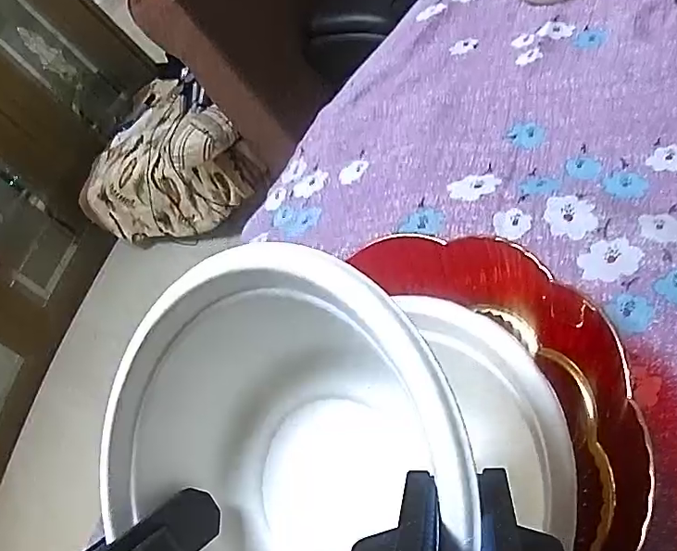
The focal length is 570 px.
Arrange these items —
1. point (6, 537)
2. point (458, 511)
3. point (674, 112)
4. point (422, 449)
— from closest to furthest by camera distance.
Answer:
point (458, 511) → point (422, 449) → point (674, 112) → point (6, 537)

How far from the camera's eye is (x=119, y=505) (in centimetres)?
17.0

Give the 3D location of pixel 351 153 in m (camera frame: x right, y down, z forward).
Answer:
(0.007, -0.079, 0.367)

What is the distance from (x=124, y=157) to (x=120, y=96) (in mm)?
1032

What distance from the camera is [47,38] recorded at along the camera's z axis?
2.721m

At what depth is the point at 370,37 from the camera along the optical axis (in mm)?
1247

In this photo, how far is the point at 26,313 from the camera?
2.766 meters

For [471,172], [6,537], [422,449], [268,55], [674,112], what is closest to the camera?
[422,449]

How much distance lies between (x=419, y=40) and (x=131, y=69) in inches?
126.47

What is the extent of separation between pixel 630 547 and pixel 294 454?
0.105 meters

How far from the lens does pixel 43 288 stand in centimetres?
284.4

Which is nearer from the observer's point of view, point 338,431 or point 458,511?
point 458,511

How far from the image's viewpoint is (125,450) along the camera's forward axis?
6.89 inches

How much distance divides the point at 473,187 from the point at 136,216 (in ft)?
7.591

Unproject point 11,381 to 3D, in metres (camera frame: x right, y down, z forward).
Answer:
(-1.791, 0.500, 2.681)

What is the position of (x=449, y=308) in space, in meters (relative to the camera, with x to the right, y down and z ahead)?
(0.034, 0.010, 0.174)

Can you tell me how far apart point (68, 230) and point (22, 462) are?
1253mm

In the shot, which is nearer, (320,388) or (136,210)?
(320,388)

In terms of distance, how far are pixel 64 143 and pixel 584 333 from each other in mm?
3285

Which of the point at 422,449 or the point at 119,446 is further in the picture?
the point at 119,446

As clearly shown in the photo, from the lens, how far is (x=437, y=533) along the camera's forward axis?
3.84 inches

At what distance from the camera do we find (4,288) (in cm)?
266.4

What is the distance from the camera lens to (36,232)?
281.2 centimetres
